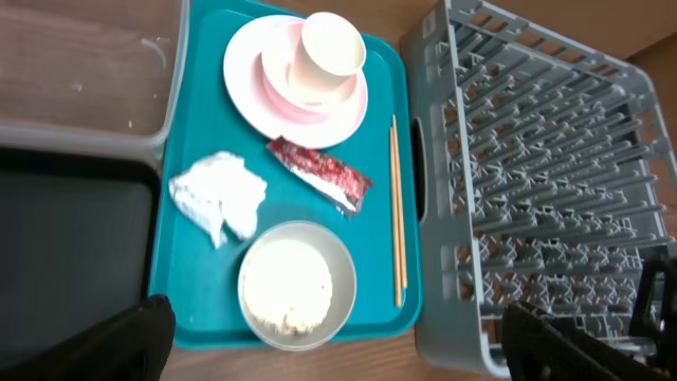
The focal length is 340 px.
Along the approach axis only, how far from the fingertips to the white napkin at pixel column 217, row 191? Use a full sentence.

The axial distance from the jaws to the white napkin is 0.221 m.

Along the approach axis only, how far from the fingertips to the red-and-white snack wrapper? Use a full sentence.

The axial distance from the jaws to the red-and-white snack wrapper is 0.297 m.

Along the approach axis only, how far from the fingertips to the pale grey bowl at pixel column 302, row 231? Use a full sentence.

The axial distance from the jaws to the pale grey bowl is 0.238 m.

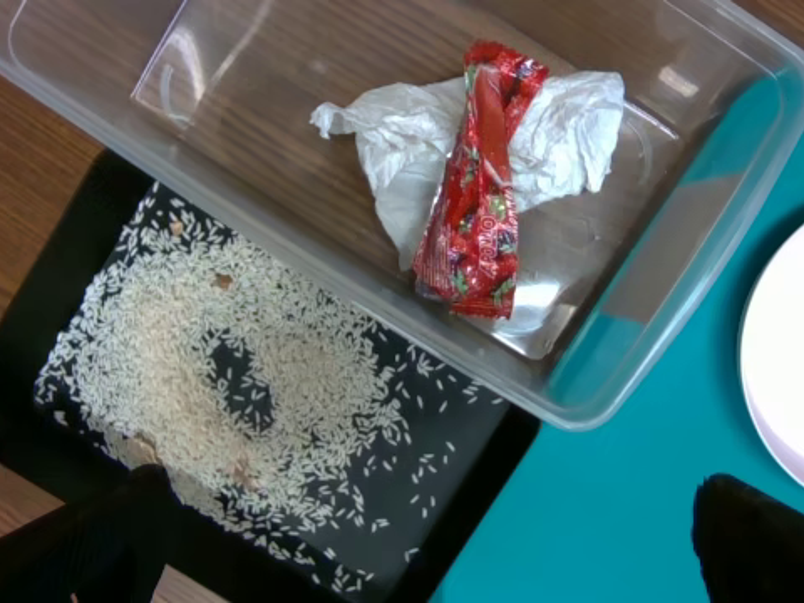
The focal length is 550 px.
Along the approach axis only, how far from the fingertips to the white napkin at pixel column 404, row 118? Use a full sentence.

The axial distance from the jaws to the white napkin is 0.201 m.

Along the approach axis only, how far from the fingertips to the black tray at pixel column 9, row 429? Use a full sentence.

The axial distance from the jaws to the black tray is 0.173 m.

Along the approach axis only, how far from the fingertips to the red wrapper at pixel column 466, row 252? Use a full sentence.

The axial distance from the jaws to the red wrapper is 0.181 m.

